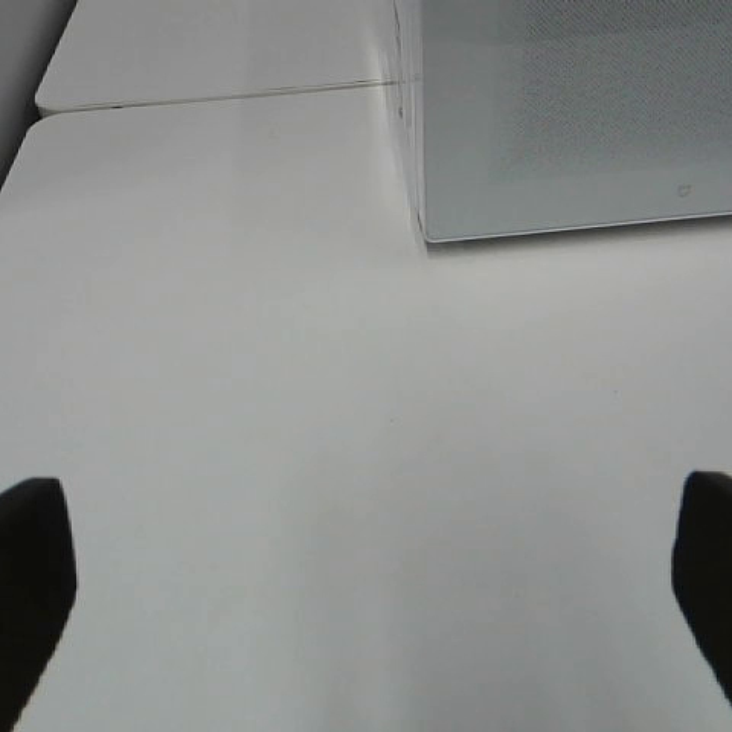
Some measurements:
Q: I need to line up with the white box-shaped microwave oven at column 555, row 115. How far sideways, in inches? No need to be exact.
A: 4 inches right
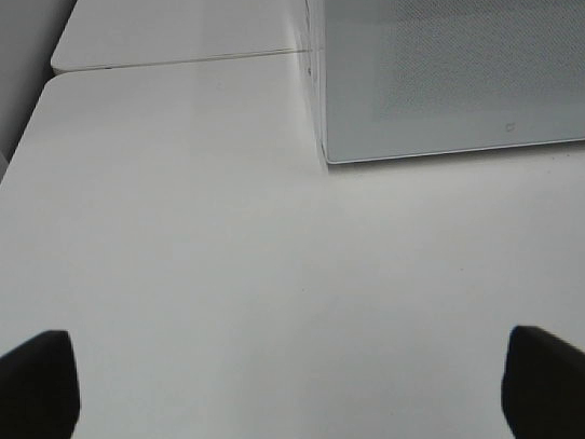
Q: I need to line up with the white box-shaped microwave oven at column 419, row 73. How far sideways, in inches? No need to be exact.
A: 4 inches right
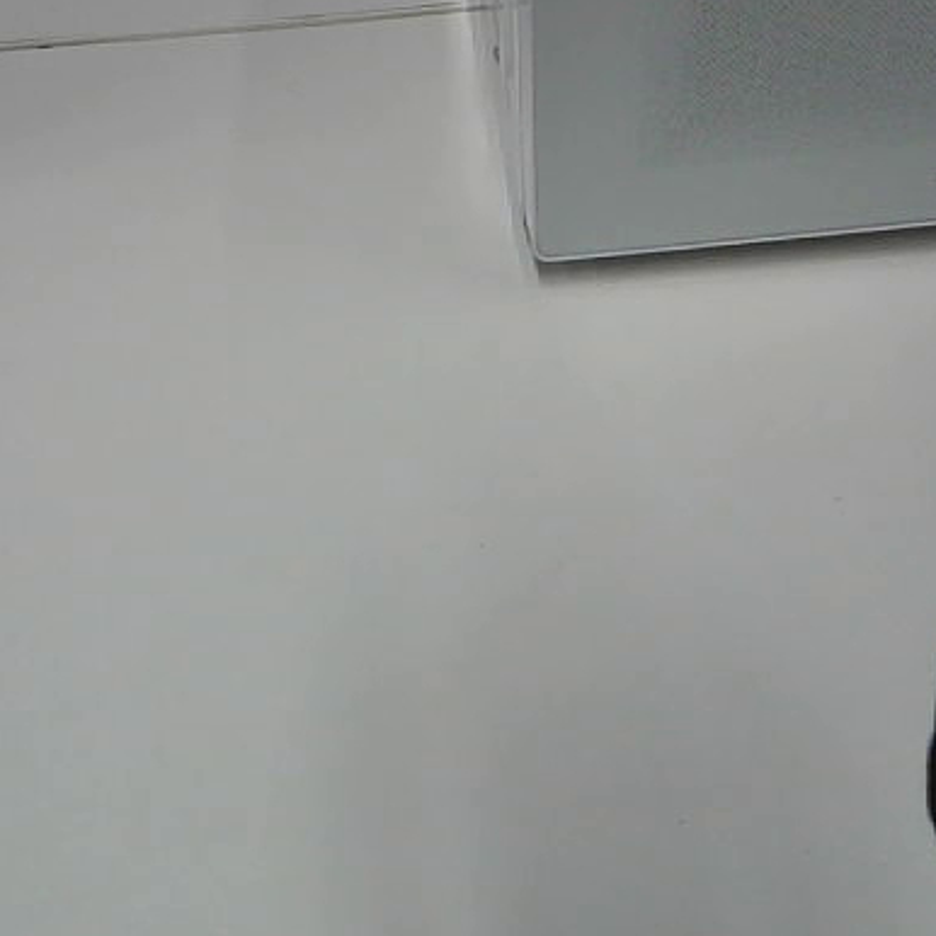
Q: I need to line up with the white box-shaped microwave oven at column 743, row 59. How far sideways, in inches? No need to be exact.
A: 4 inches right
